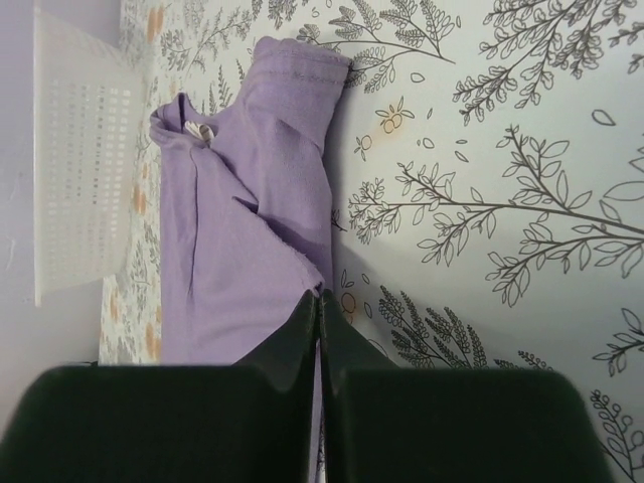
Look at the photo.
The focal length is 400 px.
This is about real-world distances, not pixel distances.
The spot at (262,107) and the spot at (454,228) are 91 millimetres apart.
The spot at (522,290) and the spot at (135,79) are 488 millimetres apart.
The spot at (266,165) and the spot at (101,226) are 430 millimetres apart.
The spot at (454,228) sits 121 millimetres from the camera.
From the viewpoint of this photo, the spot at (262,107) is 160 millimetres away.
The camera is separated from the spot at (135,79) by 455 millimetres.
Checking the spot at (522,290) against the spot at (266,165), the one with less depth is the spot at (522,290).
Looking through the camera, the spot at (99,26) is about 644 millimetres away.
